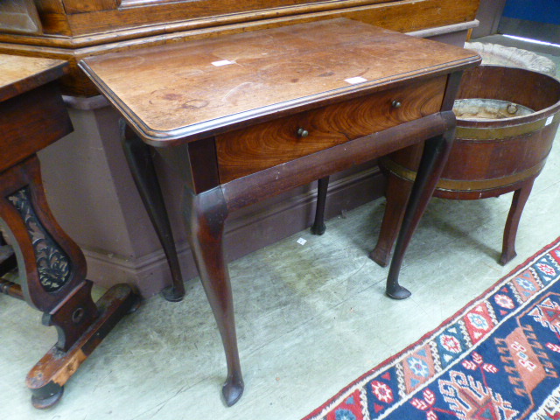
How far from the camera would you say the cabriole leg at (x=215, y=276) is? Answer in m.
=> 1.098
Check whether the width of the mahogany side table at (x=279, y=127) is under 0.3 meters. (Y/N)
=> N
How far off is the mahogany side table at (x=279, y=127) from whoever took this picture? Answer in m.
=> 1.018
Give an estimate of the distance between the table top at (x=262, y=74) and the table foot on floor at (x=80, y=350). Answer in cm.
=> 85.5
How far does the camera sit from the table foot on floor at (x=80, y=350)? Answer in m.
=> 1.399
